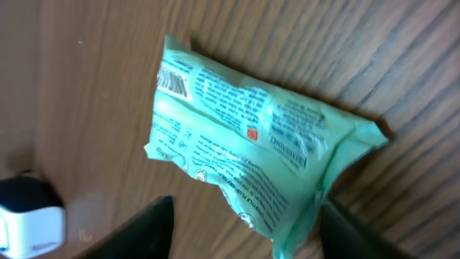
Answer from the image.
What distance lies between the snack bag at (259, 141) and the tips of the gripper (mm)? 32 millimeters from the fingertips.
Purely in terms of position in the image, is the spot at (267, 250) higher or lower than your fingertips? The spot at (267, 250) is lower in the image.
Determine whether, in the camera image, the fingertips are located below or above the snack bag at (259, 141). In the camera image, the fingertips are below the snack bag at (259, 141).
